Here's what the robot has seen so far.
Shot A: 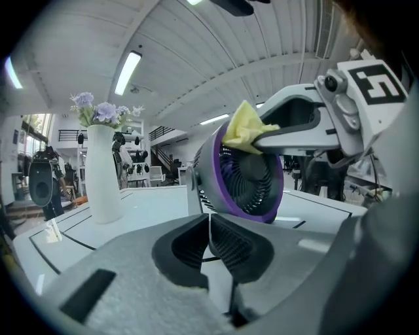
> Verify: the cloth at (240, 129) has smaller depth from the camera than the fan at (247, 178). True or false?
true
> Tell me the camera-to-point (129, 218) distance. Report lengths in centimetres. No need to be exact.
20 centimetres
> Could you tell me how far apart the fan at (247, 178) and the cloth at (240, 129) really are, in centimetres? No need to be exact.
7 centimetres
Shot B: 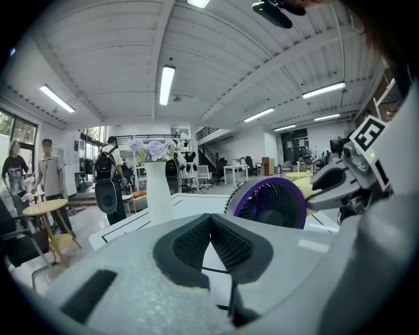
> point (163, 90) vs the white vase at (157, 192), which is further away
point (163, 90)
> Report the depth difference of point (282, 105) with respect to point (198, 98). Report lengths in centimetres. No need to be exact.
48 centimetres
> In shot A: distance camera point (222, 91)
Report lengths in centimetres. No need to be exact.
242 centimetres
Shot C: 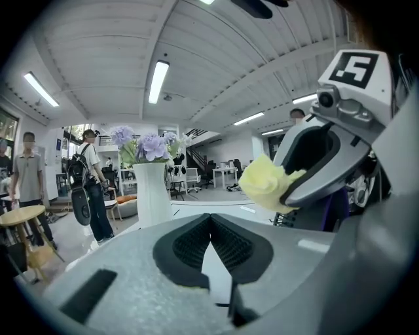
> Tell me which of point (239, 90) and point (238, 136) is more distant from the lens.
point (238, 136)
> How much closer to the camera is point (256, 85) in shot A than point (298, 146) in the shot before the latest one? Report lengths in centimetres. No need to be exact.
220 centimetres
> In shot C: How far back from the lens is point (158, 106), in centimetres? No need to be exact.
259 centimetres
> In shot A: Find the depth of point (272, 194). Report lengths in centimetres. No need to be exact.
14 centimetres
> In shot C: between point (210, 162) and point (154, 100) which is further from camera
point (210, 162)
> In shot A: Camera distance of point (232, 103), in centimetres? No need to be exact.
307 centimetres
